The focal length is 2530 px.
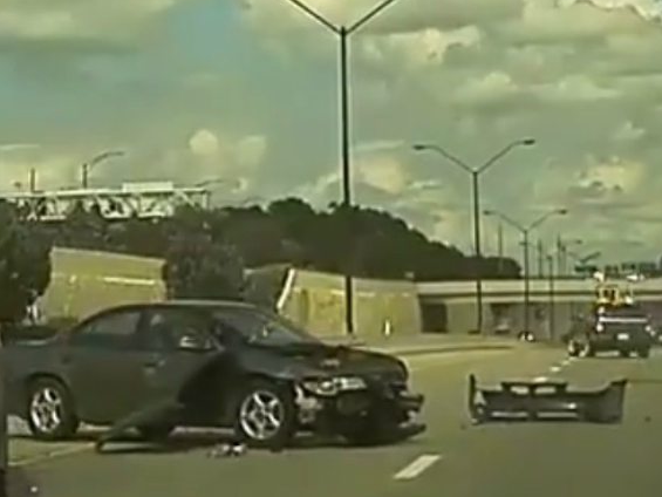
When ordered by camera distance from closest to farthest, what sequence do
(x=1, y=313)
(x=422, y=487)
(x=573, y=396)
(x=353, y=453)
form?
(x=422, y=487) → (x=353, y=453) → (x=573, y=396) → (x=1, y=313)

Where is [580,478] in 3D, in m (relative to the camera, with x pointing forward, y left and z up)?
(23.59, -2.34, -2.16)

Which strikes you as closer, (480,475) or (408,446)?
(480,475)

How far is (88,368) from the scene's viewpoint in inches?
1158

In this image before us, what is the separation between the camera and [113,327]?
29.3 meters

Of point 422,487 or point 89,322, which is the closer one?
point 422,487

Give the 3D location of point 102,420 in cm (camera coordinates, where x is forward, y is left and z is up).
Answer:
(2943, 263, -198)

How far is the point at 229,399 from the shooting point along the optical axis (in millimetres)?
28173

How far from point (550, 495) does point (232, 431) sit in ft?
24.2

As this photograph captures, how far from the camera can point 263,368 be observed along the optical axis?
28057 mm

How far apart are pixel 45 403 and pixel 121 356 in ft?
5.05

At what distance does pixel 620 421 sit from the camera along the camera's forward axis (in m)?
34.3

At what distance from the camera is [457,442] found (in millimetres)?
29724

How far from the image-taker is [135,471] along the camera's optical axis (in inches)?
990

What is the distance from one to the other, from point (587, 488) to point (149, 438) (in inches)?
358

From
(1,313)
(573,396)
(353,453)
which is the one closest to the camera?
(353,453)

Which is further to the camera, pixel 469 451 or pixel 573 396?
pixel 573 396

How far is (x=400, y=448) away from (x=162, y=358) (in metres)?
2.86

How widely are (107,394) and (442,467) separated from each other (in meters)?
5.47

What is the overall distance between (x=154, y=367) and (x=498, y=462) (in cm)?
461

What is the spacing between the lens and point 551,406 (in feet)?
114

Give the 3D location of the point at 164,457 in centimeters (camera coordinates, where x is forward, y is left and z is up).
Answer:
(2735, 179, -225)

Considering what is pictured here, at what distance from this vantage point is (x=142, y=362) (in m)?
28.8
